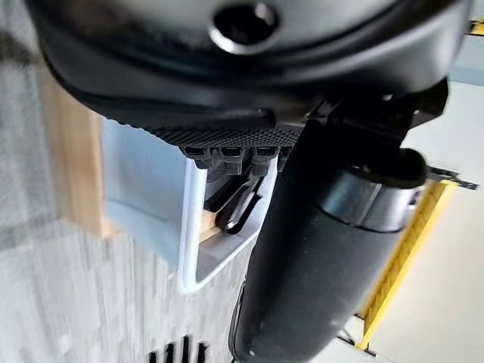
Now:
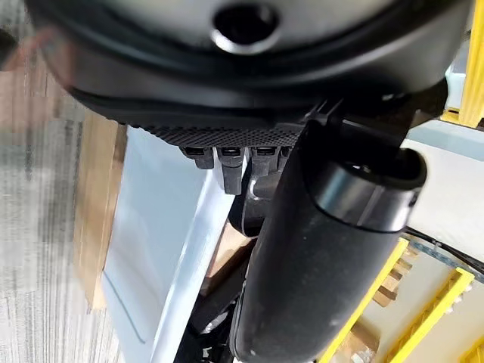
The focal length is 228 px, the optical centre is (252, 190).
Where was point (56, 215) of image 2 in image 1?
[34, 166]
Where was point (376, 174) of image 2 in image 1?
on the gripper
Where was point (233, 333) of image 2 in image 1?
on the gripper
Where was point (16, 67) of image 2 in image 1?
out of view
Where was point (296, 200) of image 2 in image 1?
on the gripper
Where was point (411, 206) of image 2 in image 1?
on the gripper
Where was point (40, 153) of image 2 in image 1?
[4, 98]
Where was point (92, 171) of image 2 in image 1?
[57, 114]
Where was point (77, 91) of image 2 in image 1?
on the gripper
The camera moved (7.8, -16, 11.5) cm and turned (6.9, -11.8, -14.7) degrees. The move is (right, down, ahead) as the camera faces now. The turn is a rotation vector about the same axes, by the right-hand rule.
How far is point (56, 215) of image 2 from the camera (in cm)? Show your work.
Match in image 1: (34, 166)
Lens distortion: small
Without the rotation = (34, 166) rotated by (-6.9, 11.8, 14.7) degrees = (120, 154)
Parallax in x = 120 − 56 = 64 px
Pixels from centre = 120 − 252 = -132 px
Depth = (focal length × move right − pixels from centre × move ahead) ÷ parallax = (228 × 7.8 − (-132) × 11.5) ÷ 64 = (1778.4 − (-1518)) ÷ 64 = 3296.4 ÷ 64 = 51.5 cm
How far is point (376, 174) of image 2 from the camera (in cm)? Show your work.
Match in image 1: it moves with the camera, so can't triangulate
Estimated depth ≈ 5.4 cm
